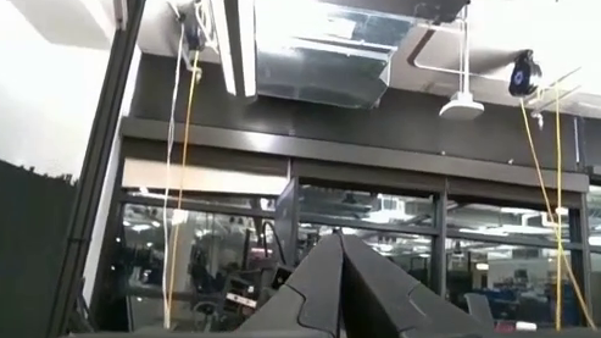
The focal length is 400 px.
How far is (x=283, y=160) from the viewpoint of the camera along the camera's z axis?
4065 mm

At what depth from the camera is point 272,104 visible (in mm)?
4156

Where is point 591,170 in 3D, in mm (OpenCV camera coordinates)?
(3300, 13, 4388)

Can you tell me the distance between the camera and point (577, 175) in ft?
14.301

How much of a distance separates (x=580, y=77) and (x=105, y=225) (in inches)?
189.02

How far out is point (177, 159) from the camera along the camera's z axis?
13.044 ft

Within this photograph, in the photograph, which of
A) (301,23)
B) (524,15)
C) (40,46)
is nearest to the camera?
(301,23)

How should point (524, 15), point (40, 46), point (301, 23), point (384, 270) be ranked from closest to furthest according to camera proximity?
point (384, 270) < point (301, 23) < point (524, 15) < point (40, 46)

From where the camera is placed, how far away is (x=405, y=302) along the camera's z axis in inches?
2.61

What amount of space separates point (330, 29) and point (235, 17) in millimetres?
844

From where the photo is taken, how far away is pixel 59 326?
70.3 centimetres

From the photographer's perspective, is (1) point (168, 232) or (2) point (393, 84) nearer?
(1) point (168, 232)

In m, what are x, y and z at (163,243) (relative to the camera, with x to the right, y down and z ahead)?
(-1.323, 0.722, 3.820)

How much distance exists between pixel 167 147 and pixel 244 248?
4.164ft

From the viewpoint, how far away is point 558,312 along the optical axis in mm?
3898

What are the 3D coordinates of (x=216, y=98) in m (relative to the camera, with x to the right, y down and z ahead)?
(-0.869, -0.729, 4.132)

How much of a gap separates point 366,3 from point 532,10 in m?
1.487

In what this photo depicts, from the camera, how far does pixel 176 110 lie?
13.377 feet

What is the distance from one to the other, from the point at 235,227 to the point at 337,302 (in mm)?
3925

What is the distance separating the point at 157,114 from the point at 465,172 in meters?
3.254

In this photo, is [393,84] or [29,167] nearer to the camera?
[29,167]

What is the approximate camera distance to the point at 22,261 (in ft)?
9.696
